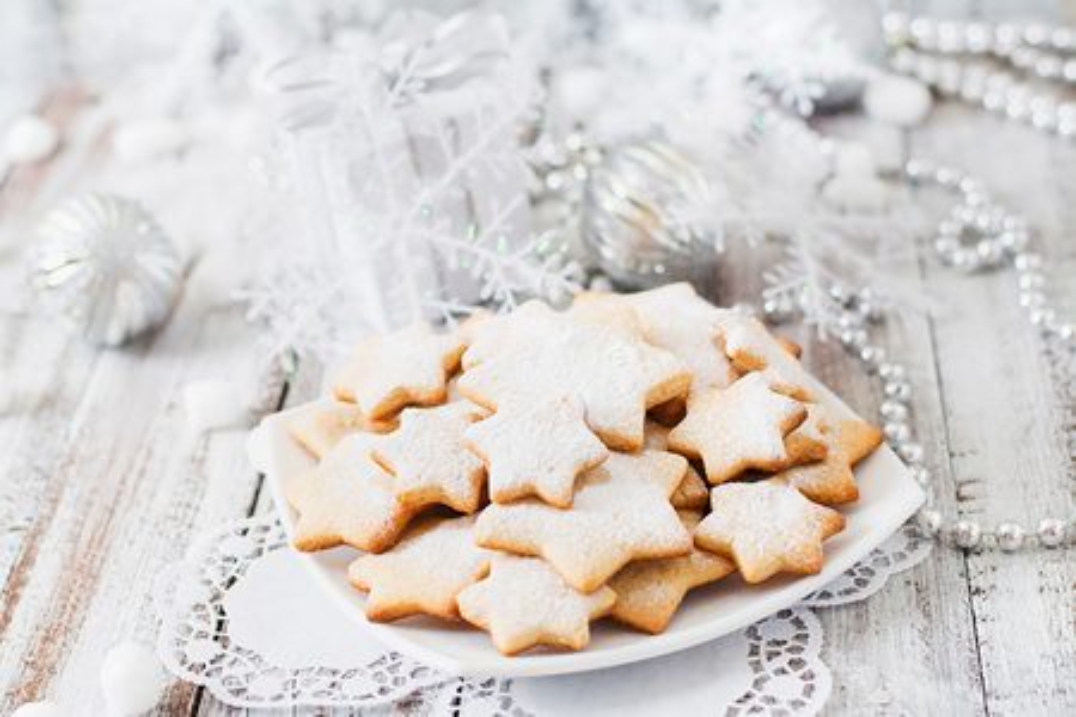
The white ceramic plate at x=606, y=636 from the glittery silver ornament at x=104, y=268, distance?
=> 31.3 centimetres
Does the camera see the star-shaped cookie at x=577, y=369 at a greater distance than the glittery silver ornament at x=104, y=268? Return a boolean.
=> false
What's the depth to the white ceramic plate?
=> 56.1 centimetres
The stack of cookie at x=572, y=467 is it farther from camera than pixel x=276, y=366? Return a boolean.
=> false
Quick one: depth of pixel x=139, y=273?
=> 76.5 centimetres
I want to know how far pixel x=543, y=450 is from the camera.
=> 57.3 centimetres
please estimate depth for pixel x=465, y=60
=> 73.5 centimetres
